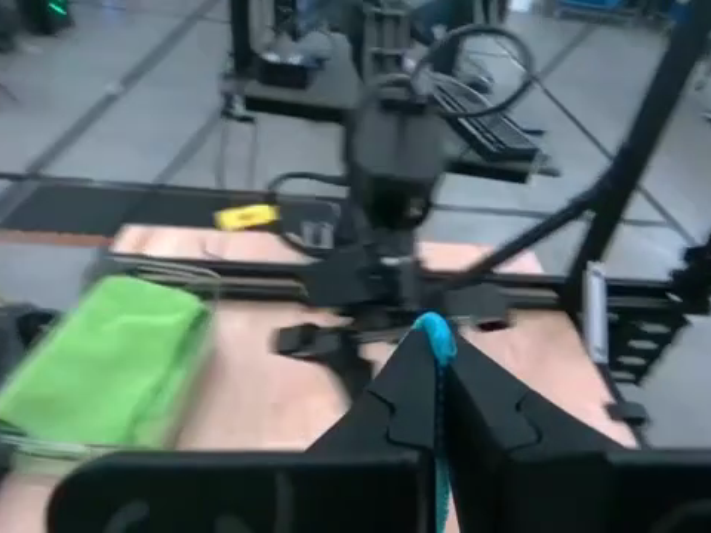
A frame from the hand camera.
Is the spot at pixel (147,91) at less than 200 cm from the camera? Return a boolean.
False
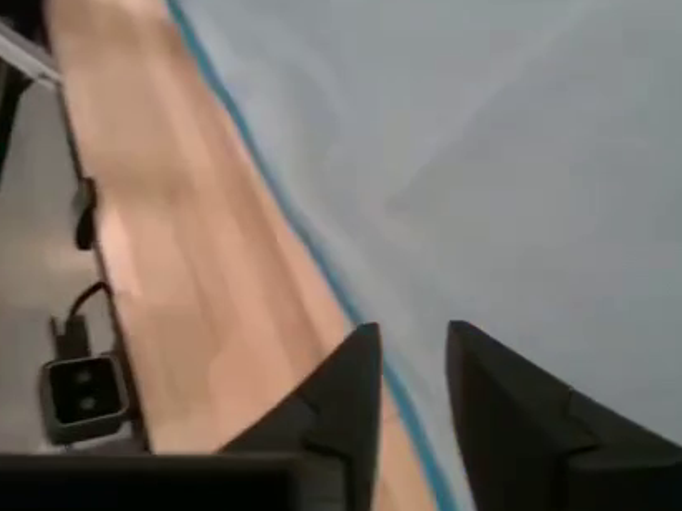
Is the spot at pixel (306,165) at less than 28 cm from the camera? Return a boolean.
True
